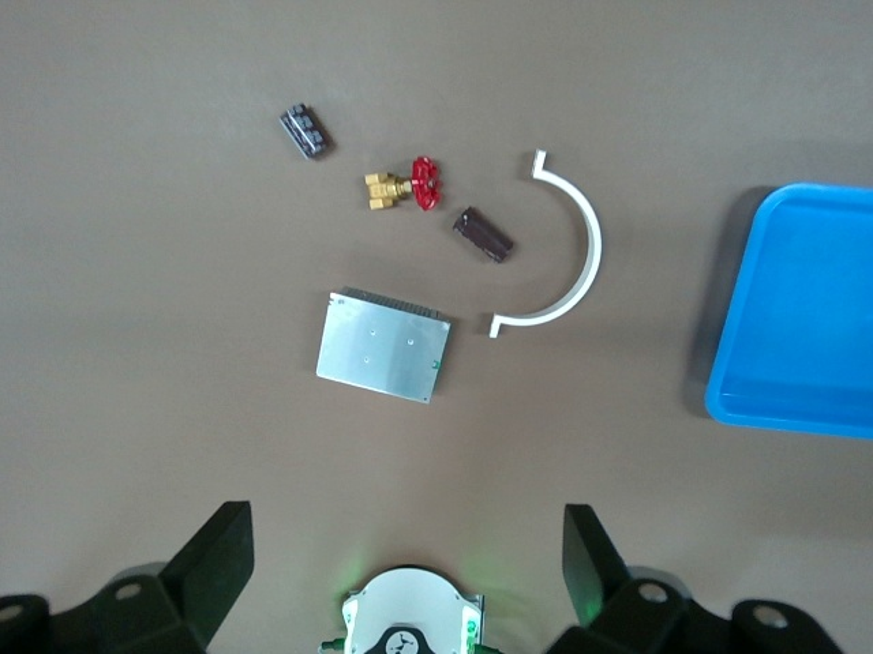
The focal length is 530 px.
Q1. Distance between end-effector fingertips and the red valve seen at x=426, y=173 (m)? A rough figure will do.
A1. 0.41

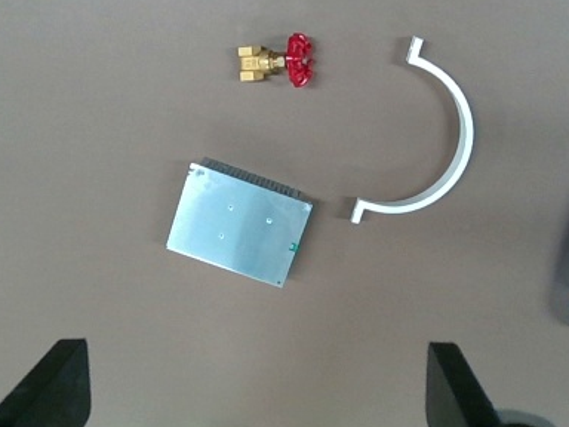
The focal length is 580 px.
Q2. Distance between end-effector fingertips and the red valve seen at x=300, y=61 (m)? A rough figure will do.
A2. 0.41

